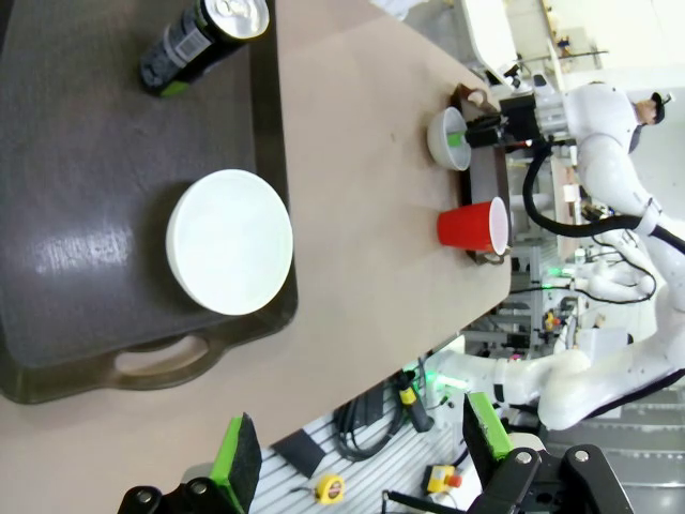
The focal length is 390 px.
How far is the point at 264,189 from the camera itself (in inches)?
12.21

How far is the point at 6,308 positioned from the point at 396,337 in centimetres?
49.8

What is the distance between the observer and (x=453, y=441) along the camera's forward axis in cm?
107.7

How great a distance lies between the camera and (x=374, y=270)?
0.529 m

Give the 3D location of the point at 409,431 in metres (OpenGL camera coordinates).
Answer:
(0.165, -0.412, -0.885)

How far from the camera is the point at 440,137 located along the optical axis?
60.8cm

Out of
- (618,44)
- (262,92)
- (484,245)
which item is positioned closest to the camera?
(262,92)

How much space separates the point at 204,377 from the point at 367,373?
9.90 inches

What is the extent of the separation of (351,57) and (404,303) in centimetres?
37.3

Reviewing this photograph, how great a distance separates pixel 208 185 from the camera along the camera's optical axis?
0.886 ft

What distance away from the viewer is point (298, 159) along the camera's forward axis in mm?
419

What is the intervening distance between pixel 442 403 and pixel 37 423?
91.0cm

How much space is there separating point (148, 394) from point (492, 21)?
5.054 ft

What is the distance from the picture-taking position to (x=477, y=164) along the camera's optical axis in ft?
2.817

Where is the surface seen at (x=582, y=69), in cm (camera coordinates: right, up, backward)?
(292.7, 235.9, -366.6)

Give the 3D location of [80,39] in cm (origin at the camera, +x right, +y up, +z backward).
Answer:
(-20.8, 17.8, -22.1)

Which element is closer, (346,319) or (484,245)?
(346,319)

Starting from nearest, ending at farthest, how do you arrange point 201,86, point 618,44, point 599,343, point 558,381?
point 201,86
point 558,381
point 599,343
point 618,44

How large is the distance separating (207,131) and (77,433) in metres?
0.280

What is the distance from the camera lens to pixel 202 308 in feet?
1.065

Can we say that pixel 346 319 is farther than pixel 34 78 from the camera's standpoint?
Yes

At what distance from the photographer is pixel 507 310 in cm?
281.7

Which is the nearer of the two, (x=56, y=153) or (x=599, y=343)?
(x=56, y=153)
